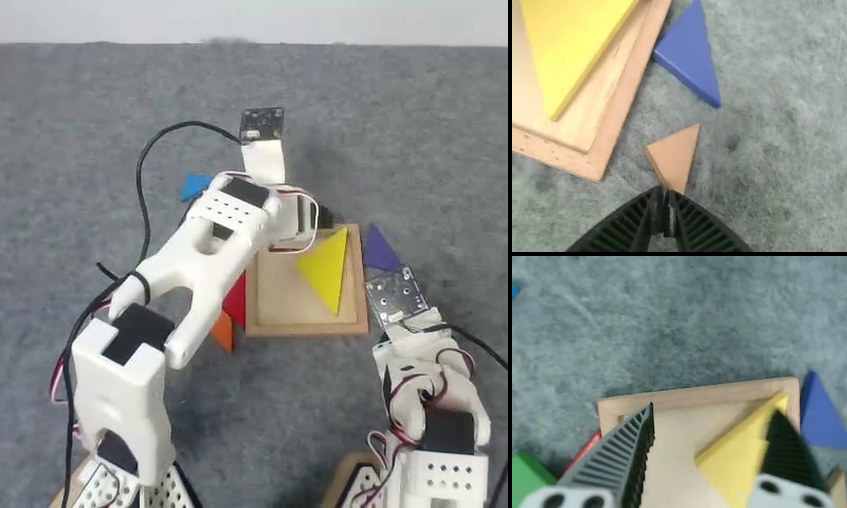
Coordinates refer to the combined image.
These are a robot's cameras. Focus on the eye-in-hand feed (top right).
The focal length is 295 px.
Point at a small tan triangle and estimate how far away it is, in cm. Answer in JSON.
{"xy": [676, 156], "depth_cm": 15.6}
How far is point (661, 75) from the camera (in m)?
0.170
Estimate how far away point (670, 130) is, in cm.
16.5
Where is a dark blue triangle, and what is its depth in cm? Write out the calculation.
Location: (691, 54)
Endpoints: (657, 62), (710, 51)
Span in pixels = sqrt((710 - 657)^2 + (62 - 51)^2) = 54 px
Actual span: about 3.2 cm
Depth = focal length * actual span / span in pixels = 295 * 3.2 / 54 = 17.5 cm
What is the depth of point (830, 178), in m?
0.194
